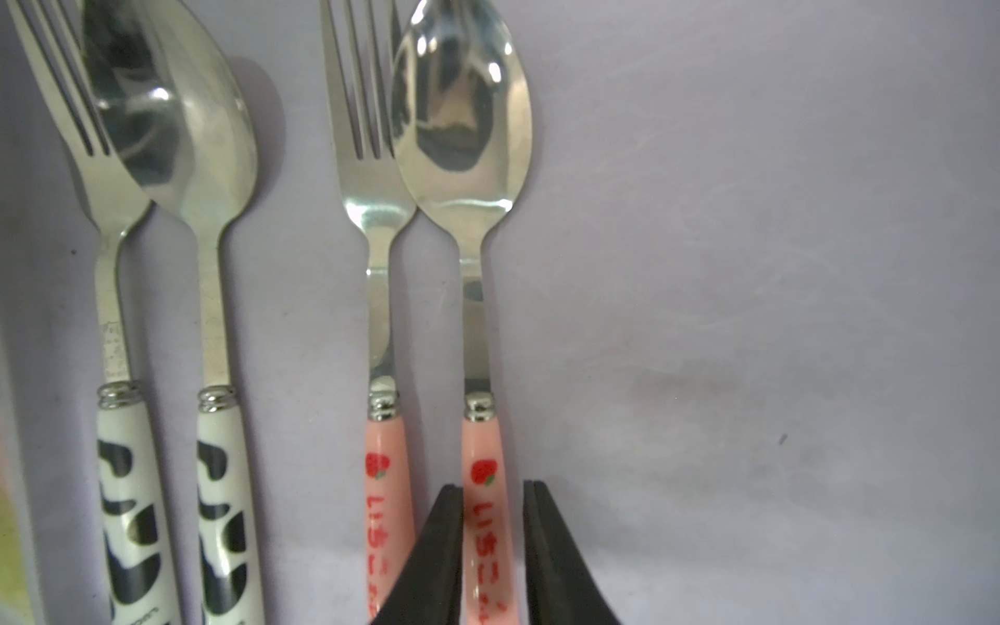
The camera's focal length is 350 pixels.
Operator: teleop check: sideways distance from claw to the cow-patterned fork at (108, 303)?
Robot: Left 0.11 meters
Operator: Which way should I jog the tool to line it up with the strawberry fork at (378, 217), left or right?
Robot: Left
